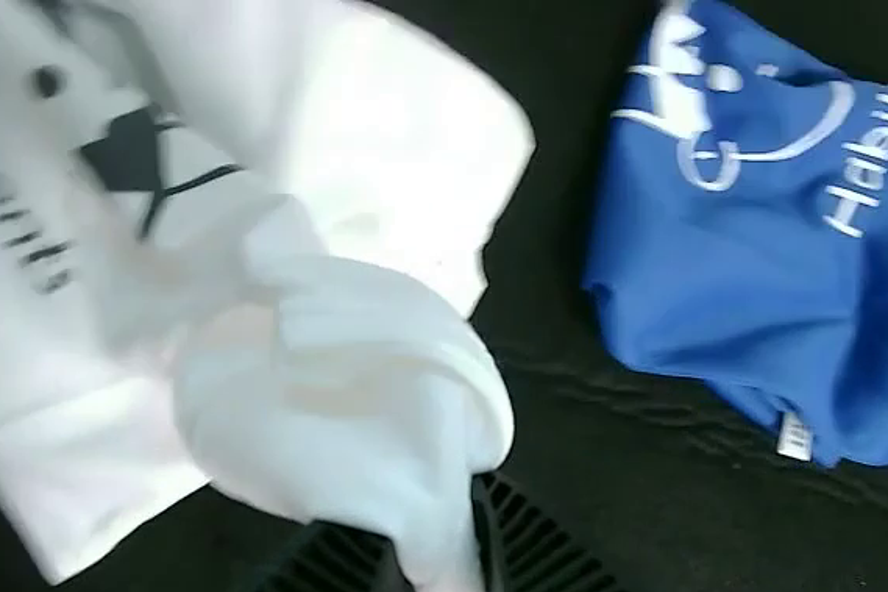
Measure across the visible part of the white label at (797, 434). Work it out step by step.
Real size ≈ 1.9 cm
Opposite edges: (792, 459), (800, 420)
Size in pixels = √((800 - 792)² + (459 - 420)²) = 40 px
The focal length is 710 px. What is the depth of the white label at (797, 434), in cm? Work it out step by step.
Depth = focal length · real size / size in pixels = 710 · 1.9 / 40 = 33.7 cm
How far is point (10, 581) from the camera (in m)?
0.26
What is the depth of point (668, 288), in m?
0.29
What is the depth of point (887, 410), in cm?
30.7
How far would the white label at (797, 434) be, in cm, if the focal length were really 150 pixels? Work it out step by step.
Depth = focal length · real size / size in pixels = 150 · 1.9 / 40 = 7.1 cm
